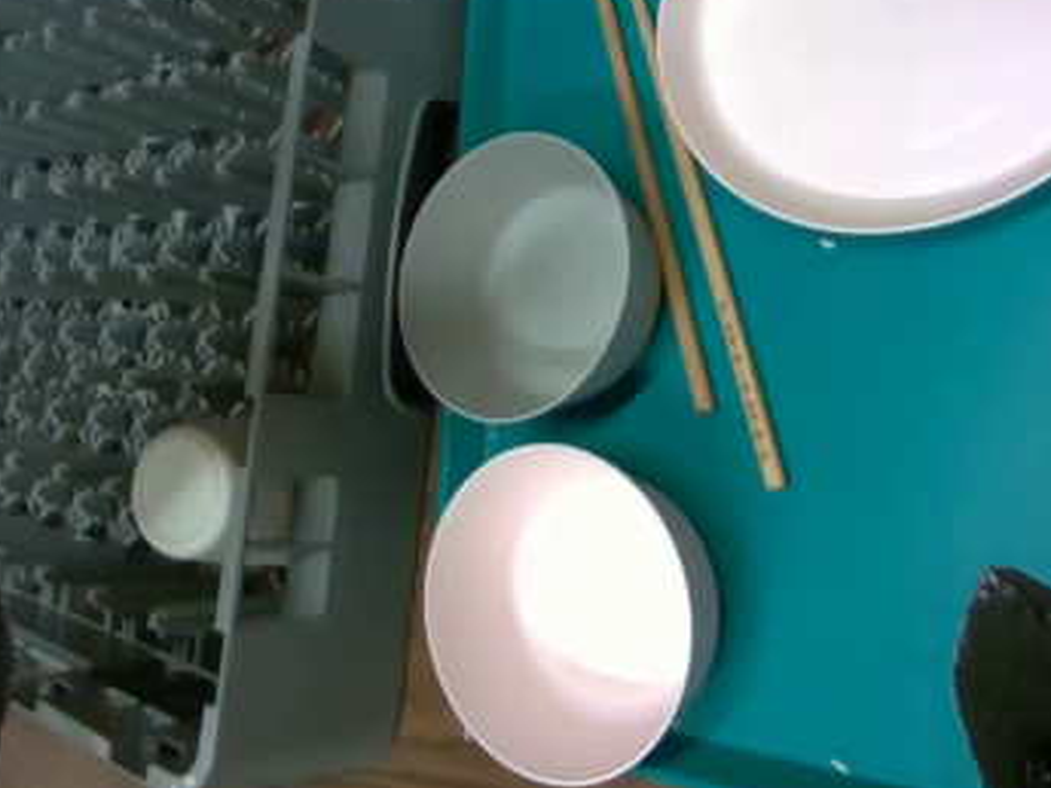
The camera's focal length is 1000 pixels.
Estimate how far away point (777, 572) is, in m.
0.362
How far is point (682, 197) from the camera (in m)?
0.414
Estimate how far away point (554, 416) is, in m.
0.436
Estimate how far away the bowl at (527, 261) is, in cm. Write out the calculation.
True size ≈ 11.5 cm
Opposite edges: (418, 371), (621, 200)
Apparent size = √((621 - 418)² + (371 - 200)²) = 265 px
Depth = focal length · true size / apparent size = 1000 · 11.5 / 265 = 43.4 cm
